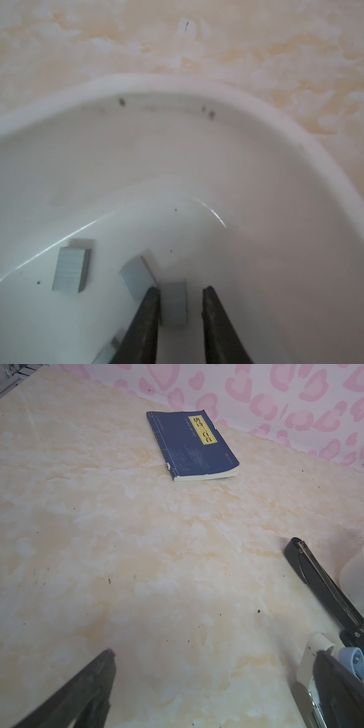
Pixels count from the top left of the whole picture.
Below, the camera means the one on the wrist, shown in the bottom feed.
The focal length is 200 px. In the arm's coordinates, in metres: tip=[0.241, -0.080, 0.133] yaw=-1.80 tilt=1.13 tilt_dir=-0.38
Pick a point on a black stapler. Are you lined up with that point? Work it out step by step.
Black stapler: pixel (316, 572)
Where the gripper would land if lowered straight down: (168, 686)
Error right in the picture: about 0.191 m
Error up in the picture: about 0.129 m
Picture right, in the arm's axes = (cos(yaw), sin(yaw)) = (cos(-1.80), sin(-1.80)) = (-0.227, -0.974)
Picture up, in the arm's axes = (-sin(yaw), cos(yaw)) = (0.974, -0.227)
Move = error right * picture right + error up * picture up = 0.191 * (-0.227, -0.974) + 0.129 * (0.974, -0.227) = (0.082, -0.215) m
New position = tip + move = (0.241, -0.080) + (0.082, -0.215) = (0.323, -0.295) m
Distance to move = sqrt(0.082^2 + (-0.215)^2) = 0.230 m
Lined up (within 0.02 m)? 0.230 >= 0.02, so no
